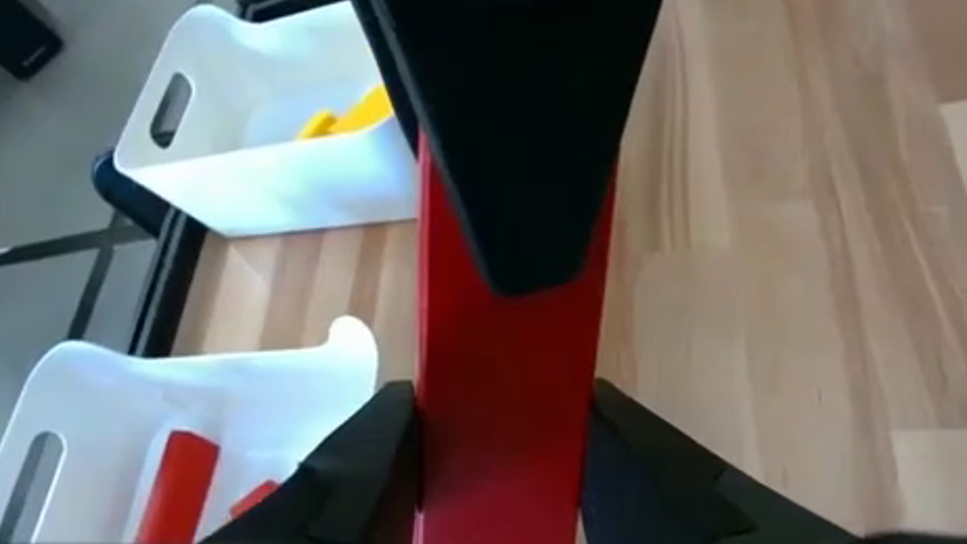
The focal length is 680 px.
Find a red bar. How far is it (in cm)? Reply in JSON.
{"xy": [497, 513], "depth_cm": 9.9}
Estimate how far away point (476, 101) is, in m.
0.070
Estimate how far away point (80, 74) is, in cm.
272.2
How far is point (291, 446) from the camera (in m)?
0.340
